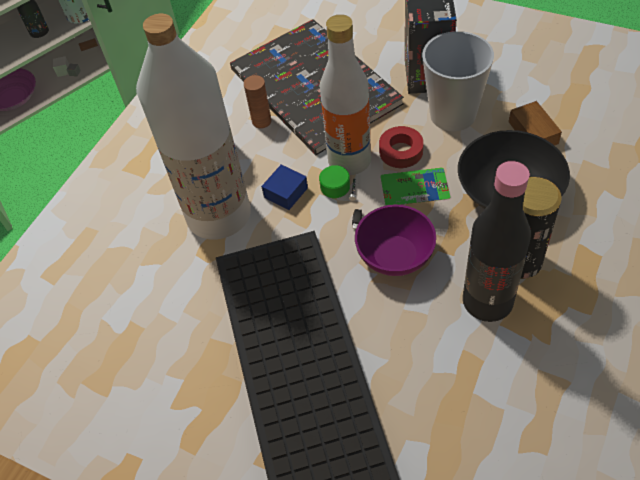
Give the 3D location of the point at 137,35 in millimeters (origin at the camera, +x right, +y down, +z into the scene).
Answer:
(-475, -533, 1951)

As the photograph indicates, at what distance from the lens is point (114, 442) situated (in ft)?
2.702

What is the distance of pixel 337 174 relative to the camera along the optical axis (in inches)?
38.93

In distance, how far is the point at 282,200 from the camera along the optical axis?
98.0cm

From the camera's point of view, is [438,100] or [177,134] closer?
[177,134]

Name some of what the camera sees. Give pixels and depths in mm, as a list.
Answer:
- bottle [345, 100]: 903 mm
- cylinder [334, 181]: 982 mm

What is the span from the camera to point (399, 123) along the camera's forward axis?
1.064 metres

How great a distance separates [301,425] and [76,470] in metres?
0.249

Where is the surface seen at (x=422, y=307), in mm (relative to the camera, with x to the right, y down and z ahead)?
(122, 80, 889)

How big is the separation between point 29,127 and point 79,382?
1.312 m

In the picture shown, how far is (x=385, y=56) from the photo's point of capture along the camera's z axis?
3.762 feet

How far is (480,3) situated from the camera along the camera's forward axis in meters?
1.200

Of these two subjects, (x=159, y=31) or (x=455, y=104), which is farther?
(x=455, y=104)

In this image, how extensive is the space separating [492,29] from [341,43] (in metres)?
0.408

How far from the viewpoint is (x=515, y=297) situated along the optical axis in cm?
85.9

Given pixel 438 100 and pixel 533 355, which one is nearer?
pixel 533 355

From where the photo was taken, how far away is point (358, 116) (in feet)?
3.054

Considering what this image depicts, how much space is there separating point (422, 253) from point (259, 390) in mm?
262
